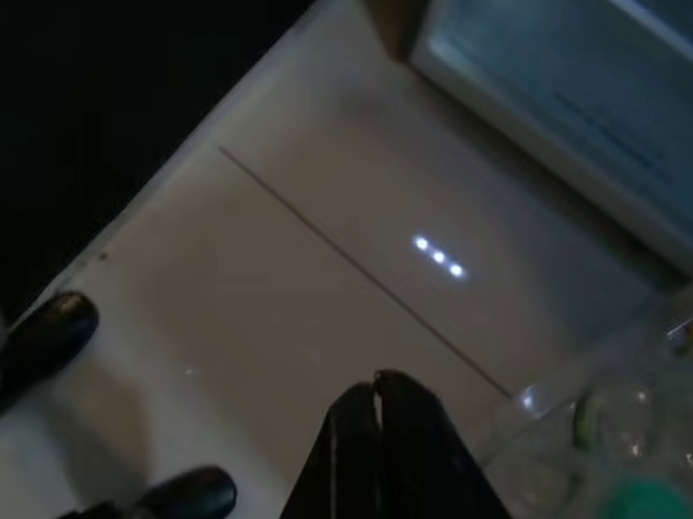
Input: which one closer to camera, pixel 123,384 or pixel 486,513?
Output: pixel 486,513
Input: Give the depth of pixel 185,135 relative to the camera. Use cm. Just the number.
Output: 79
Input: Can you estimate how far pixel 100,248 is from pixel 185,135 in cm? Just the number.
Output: 17
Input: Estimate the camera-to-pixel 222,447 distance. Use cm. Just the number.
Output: 73
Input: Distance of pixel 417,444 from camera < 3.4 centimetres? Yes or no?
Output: no
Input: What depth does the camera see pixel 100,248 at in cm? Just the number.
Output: 77
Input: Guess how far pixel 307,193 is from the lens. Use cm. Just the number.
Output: 80
